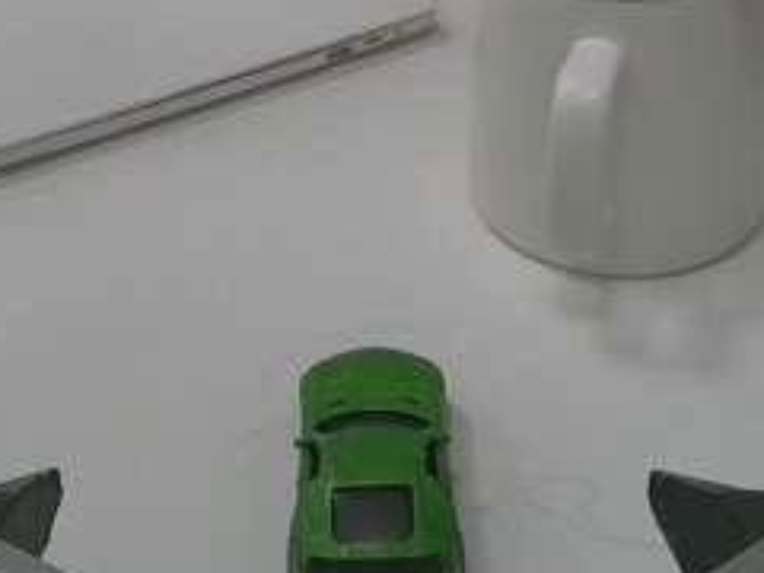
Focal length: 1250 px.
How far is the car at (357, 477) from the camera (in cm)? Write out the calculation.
Real span ~ 3.6 cm
Endpoints: (297, 477), (453, 477)
Span in pixels = 453 - 297 = 156 px
Depth = focal length * real span / span in pixels = 1250 * 3.6 / 156 = 28.8 cm
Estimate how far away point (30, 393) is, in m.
0.348
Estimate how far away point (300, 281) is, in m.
0.380
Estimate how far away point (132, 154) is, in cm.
44.8
